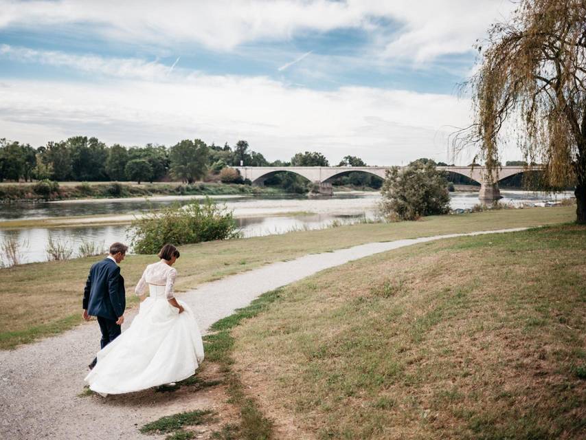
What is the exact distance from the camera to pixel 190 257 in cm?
2144

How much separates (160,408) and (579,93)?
13924mm

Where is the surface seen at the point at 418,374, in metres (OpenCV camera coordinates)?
(1.77, 2.18, 6.78)

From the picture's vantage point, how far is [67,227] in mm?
38931

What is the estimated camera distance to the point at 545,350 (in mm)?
6591

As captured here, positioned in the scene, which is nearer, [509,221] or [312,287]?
[312,287]

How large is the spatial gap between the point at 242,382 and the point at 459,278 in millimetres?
5107

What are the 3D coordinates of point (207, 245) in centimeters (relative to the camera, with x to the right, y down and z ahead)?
(-461, 140, 2611)

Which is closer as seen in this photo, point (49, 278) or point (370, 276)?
point (370, 276)

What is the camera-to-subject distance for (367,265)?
1489cm

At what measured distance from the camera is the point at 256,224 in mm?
43397

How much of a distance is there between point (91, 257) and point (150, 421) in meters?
18.2

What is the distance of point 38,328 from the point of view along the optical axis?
10.6 metres

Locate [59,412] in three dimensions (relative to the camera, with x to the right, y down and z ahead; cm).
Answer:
(-310, 255, 642)

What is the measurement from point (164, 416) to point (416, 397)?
3280mm

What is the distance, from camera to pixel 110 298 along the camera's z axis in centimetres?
733

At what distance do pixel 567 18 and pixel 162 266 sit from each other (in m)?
13.5

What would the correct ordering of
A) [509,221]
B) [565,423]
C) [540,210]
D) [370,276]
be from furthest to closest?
[540,210], [509,221], [370,276], [565,423]

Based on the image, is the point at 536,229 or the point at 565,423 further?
the point at 536,229

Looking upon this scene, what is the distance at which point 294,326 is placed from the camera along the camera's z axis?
32.1ft

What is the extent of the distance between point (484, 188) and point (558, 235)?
206ft

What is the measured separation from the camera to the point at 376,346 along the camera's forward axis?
7.92 metres

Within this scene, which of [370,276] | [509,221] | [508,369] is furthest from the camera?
[509,221]
